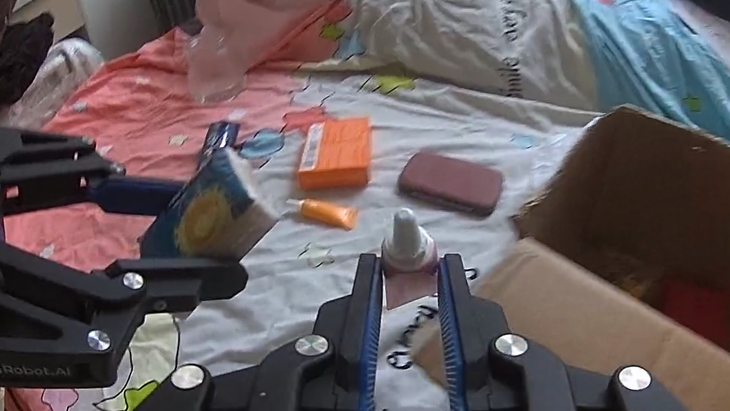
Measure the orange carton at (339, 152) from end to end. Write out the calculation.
Physical size ≈ 7.9 cm
Opposite edges: (301, 156), (371, 150)
Size in pixels = √((371 - 301)² + (156 - 150)²) = 70 px
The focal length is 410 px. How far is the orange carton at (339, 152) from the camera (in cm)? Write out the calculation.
Depth = focal length · physical size / size in pixels = 410 · 7.9 / 70 = 46.3 cm
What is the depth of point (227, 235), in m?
0.136
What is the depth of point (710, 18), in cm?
54.2
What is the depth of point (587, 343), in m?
0.141
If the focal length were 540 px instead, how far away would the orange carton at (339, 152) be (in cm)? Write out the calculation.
Depth = focal length · physical size / size in pixels = 540 · 7.9 / 70 = 60.9 cm
